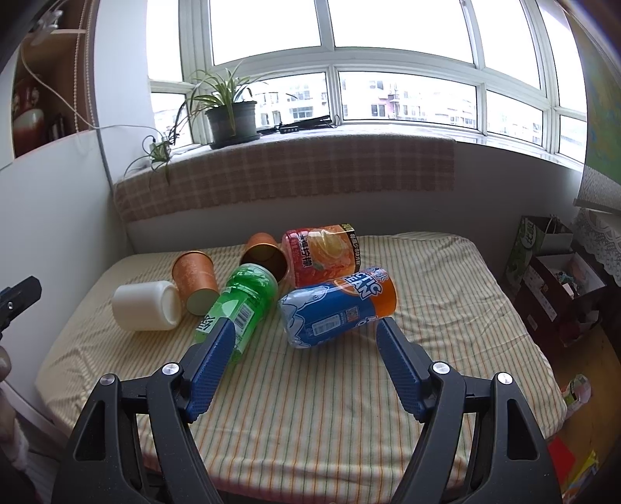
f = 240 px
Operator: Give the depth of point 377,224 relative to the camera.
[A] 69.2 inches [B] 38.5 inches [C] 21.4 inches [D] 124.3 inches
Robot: C
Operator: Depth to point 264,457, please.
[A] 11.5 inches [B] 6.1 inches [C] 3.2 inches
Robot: B
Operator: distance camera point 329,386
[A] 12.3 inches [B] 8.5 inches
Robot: B
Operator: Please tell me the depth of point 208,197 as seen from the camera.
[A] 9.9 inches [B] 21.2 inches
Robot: B
